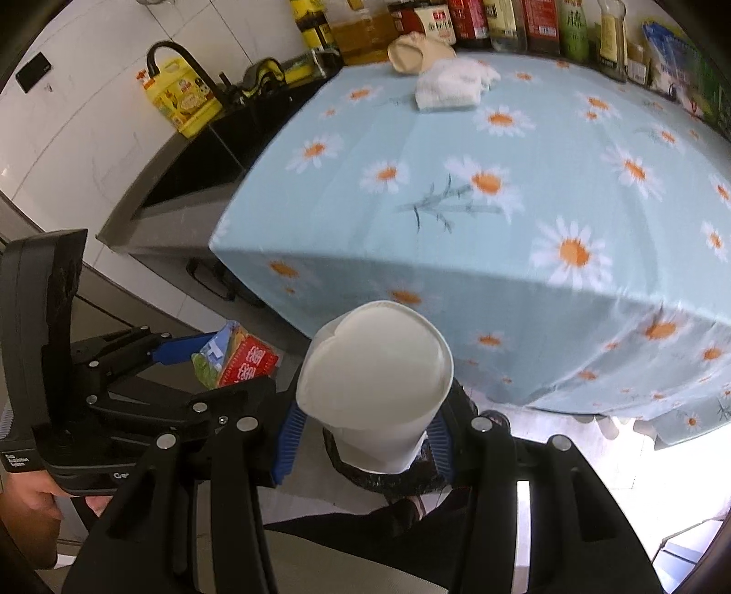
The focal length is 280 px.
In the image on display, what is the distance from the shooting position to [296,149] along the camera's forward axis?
264 mm

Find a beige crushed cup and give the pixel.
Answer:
(415, 52)

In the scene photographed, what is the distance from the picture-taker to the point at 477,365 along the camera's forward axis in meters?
0.33

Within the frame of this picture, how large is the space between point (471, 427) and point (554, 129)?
253mm

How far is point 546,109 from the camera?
0.600ft

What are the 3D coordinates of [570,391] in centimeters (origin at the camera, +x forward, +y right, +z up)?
(29.3, 28.6, -12.2)

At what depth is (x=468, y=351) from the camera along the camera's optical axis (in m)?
0.29

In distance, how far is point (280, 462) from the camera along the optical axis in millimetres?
68

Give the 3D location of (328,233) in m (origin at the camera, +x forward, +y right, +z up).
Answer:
(0.189, -0.024, 0.048)

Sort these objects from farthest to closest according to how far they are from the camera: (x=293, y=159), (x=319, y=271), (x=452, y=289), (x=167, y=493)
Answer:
1. (x=293, y=159)
2. (x=319, y=271)
3. (x=452, y=289)
4. (x=167, y=493)

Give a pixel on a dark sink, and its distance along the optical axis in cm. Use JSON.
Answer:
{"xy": [201, 169], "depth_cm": 55.8}

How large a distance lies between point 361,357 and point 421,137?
20.3 centimetres

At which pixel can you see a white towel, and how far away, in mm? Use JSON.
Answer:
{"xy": [452, 87], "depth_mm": 193}

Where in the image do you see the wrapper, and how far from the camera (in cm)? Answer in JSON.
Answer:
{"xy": [237, 361], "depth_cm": 14.9}

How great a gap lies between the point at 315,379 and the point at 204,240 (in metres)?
0.23

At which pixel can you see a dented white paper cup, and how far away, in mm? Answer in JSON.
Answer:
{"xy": [374, 379], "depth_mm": 90}

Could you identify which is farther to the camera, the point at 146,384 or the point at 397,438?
the point at 146,384

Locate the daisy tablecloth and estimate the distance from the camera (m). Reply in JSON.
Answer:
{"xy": [525, 192], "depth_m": 0.152}

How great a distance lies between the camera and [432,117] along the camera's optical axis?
0.22 meters

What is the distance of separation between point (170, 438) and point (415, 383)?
0.262ft

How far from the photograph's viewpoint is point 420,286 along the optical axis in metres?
0.18

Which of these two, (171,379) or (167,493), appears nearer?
(167,493)

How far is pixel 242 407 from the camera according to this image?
0.12 metres
